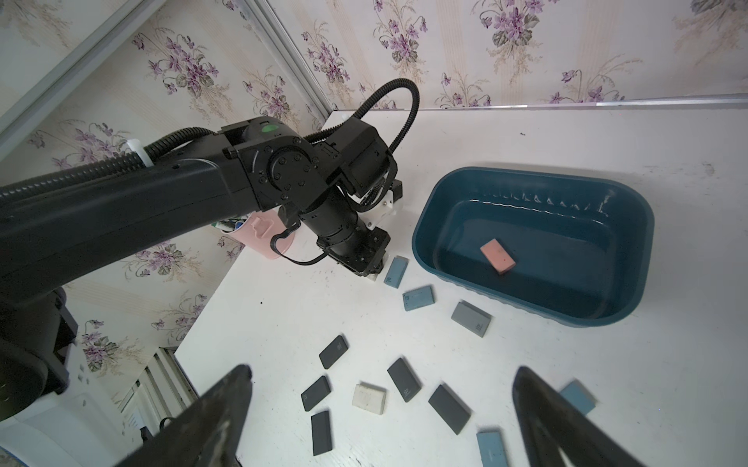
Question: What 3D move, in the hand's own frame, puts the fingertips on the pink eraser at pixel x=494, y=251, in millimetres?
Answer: Right: 164 mm, down: 100 mm, forward: 258 mm.

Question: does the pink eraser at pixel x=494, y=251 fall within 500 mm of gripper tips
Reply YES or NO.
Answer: YES.

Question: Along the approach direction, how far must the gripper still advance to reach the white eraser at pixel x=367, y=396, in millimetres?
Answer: 166 mm.

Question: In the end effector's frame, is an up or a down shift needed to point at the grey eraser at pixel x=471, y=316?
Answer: Down.

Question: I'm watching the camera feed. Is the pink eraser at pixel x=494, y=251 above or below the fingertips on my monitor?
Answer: Above.

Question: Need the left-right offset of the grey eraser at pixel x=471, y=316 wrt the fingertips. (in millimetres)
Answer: Right: 124 mm.

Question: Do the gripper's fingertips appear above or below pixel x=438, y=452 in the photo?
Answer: Above.

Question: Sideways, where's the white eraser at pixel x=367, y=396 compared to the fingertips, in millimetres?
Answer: Left: 14 mm.

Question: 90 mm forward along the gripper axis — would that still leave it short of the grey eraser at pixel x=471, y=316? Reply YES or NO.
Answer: YES.

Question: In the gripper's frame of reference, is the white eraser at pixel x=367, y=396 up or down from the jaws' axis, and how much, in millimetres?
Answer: Down: 262 mm.

